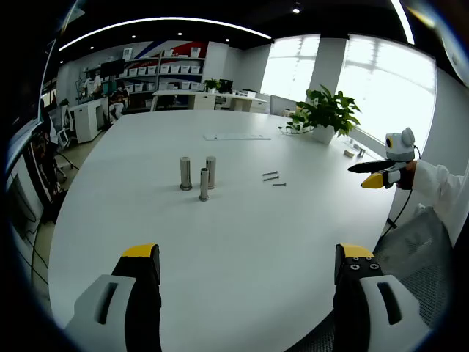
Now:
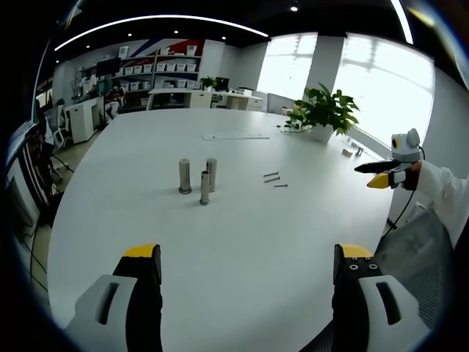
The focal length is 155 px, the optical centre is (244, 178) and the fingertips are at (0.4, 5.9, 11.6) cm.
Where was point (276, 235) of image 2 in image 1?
[274, 232]
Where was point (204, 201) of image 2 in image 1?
[204, 197]
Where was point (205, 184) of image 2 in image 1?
[204, 181]
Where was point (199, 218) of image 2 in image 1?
[199, 215]
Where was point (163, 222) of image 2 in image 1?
[163, 217]
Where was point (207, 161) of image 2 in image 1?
[206, 159]
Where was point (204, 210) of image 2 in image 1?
[204, 206]
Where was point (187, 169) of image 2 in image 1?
[187, 167]
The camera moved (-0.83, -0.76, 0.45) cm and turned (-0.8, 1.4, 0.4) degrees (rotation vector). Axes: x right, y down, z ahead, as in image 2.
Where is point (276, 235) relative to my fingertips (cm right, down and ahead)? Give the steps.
In image 1: (274, 232)
Lens distortion: small
Corrected for the turn = (274, 232) rotated by (0.8, -1.4, -0.4) degrees = (270, 229)
Disparity in x = 270 - 276 = -6 px, too small to triangulate
Estimated depth ≈ 24.2 cm
Right of the camera ≈ 5.4 cm
Down from the camera ≈ 9.3 cm
Offset = (right, down, depth) - fingertips = (5.4, 9.3, 24.2) - (0.4, 5.9, 11.6) = (5.0, 3.4, 12.6) cm
Would the fingertips close on that exact spot? no
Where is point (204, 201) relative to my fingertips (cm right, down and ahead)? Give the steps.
In image 1: (204, 197)
Lens distortion: small
Corrected for the turn = (204, 197) rotated by (0.8, -1.4, -0.4) degrees = (200, 195)
Disparity in y = 195 - 201 = -6 px, too small to triangulate
Estimated depth ≈ 26.5 cm
Right of the camera = (x - centre x) · depth / focal length = (204 - 244) · 26.5 / 155 = -6.8 cm
Down from the camera = (y - centre y) · depth / focal length = (201 - 178) · 26.5 / 155 = 3.9 cm
Offset = (right, down, depth) - fingertips = (-6.8, 3.9, 26.5) - (0.4, 5.9, 11.6) = (-7.2, -2.0, 14.9) cm
Would the fingertips close on that exact spot? no
